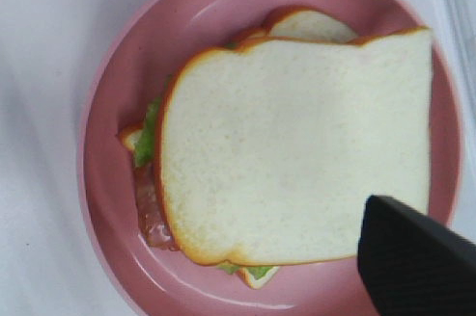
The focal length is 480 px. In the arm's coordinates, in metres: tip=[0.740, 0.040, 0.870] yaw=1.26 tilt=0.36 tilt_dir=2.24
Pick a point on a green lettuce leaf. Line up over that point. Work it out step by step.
Green lettuce leaf: pixel (145, 146)
Where the gripper would land: (111, 152)
Error right in the image: about 0.013 m
Error up in the image: about 0.005 m
Image right, in the arm's axes = (cos(yaw), sin(yaw)) = (cos(1.26), sin(1.26)) = (0.306, 0.952)
Image up, in the arm's axes = (-sin(yaw), cos(yaw)) = (-0.952, 0.306)
Move = error right * image right + error up * image up = 0.013 * (0.306, 0.952) + 0.005 * (-0.952, 0.306) = (-0.001, 0.014) m
New position = tip + move = (0.740, 0.040) + (-0.001, 0.014) = (0.739, 0.054) m
Distance to move = sqrt((-0.001)^2 + 0.014^2) = 0.014 m
Lined up before the move (within 0.02 m)? 0.014 < 0.02, so yes
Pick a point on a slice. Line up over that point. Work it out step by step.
Slice: pixel (280, 132)
Where the gripper would land: (111, 152)
Error right in the image: about 0.070 m
Error up in the image: about 0.015 m
Image right, in the arm's axes = (cos(yaw), sin(yaw)) = (cos(1.26), sin(1.26)) = (0.306, 0.952)
Image up, in the arm's axes = (-sin(yaw), cos(yaw)) = (-0.952, 0.306)
Move = error right * image right + error up * image up = 0.070 * (0.306, 0.952) + 0.015 * (-0.952, 0.306) = (0.007, 0.071) m
New position = tip + move = (0.740, 0.040) + (0.007, 0.071) = (0.747, 0.111) m
Distance to move = sqrt(0.007^2 + 0.071^2) = 0.071 m
Lined up before the move (within 0.02 m)? 0.071 >= 0.02, so no
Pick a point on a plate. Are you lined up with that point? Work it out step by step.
Plate: pixel (315, 306)
Where the gripper would land: (111, 152)
Error right in the image: about 0.114 m
Error up in the image: about -0.088 m
Image right, in the arm's axes = (cos(yaw), sin(yaw)) = (cos(1.26), sin(1.26)) = (0.306, 0.952)
Image up, in the arm's axes = (-sin(yaw), cos(yaw)) = (-0.952, 0.306)
Move = error right * image right + error up * image up = 0.114 * (0.306, 0.952) + (-0.088) * (-0.952, 0.306) = (0.119, 0.082) m
New position = tip + move = (0.740, 0.040) + (0.119, 0.082) = (0.859, 0.122) m
Distance to move = sqrt(0.119^2 + 0.082^2) = 0.145 m
Lined up (within 0.02 m)? 0.145 >= 0.02, so no
